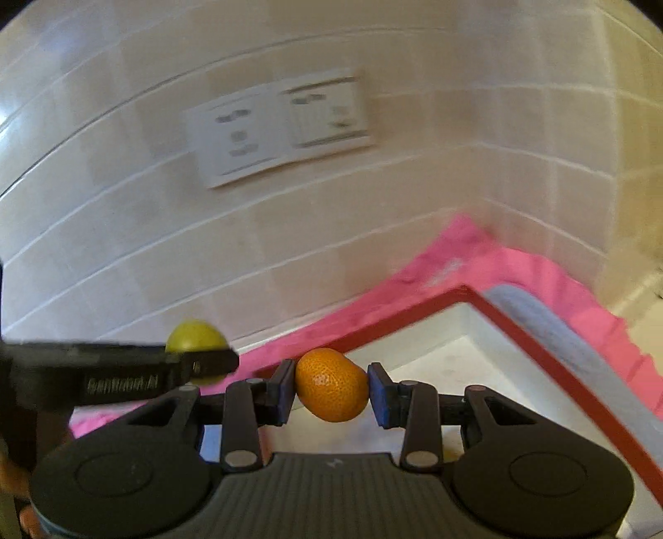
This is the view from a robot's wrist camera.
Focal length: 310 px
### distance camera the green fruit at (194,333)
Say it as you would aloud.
eighteen centimetres

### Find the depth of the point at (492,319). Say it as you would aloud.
twenty-five centimetres

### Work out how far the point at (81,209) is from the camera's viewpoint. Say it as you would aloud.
twenty-four centimetres

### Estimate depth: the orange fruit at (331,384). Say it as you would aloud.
twelve centimetres

